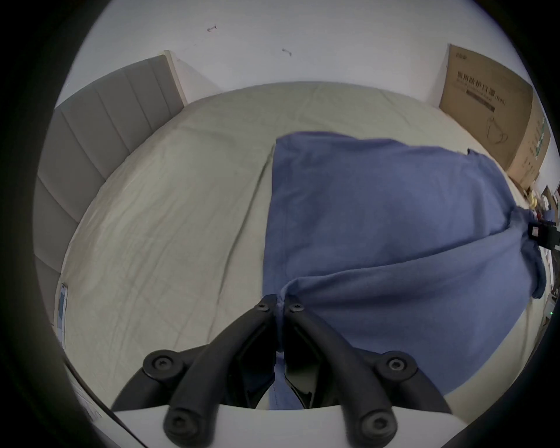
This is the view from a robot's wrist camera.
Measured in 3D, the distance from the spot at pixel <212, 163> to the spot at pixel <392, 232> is 0.25 meters.
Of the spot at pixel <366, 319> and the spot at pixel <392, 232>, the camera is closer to the spot at pixel <366, 319>.
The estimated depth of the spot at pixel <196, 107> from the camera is 0.54 meters.
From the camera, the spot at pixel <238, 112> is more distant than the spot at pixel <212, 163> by 0.13 meters.
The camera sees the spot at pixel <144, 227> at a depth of 0.18 meters.
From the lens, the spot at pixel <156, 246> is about 0.16 meters away.
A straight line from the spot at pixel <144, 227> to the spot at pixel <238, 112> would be 0.36 meters long.
